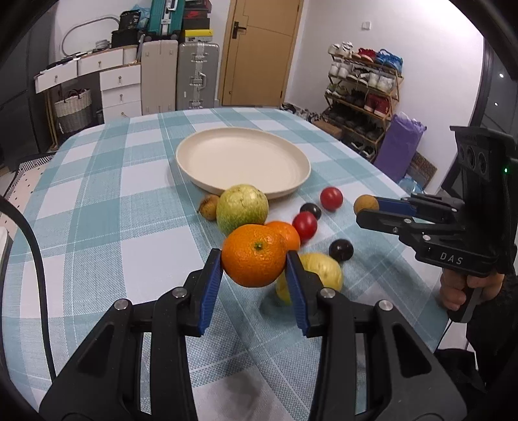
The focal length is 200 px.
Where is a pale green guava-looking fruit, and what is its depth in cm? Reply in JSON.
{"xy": [242, 205], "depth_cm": 18.5}
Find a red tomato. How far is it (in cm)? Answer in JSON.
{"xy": [304, 222], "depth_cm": 21.2}
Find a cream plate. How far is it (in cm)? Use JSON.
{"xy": [218, 160], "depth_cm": 32.5}
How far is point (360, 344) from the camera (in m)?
0.131
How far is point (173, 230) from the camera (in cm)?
20.8
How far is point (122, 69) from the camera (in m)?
1.098
